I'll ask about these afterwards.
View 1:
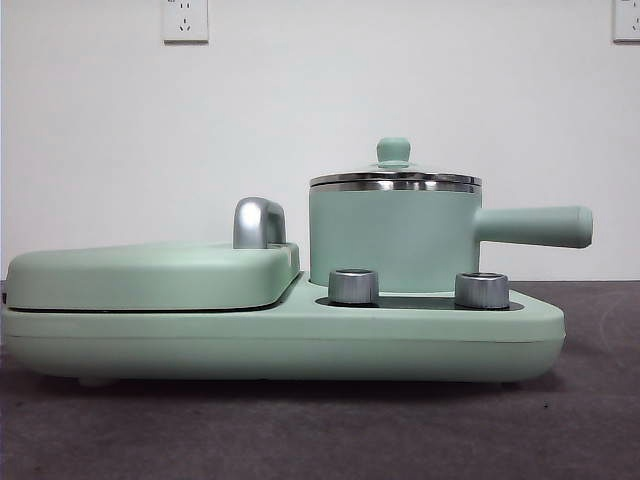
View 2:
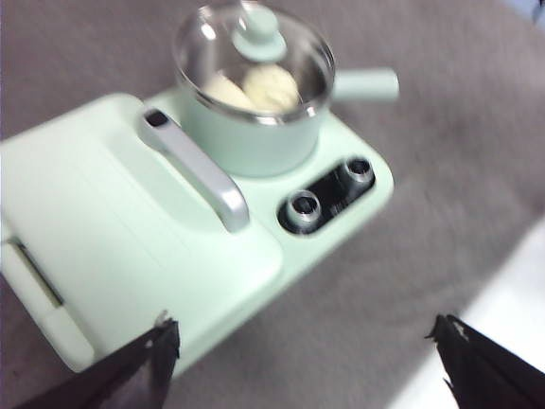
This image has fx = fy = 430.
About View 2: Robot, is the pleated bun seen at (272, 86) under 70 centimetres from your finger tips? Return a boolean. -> True
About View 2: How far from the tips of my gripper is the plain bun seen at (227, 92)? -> 34.1 centimetres
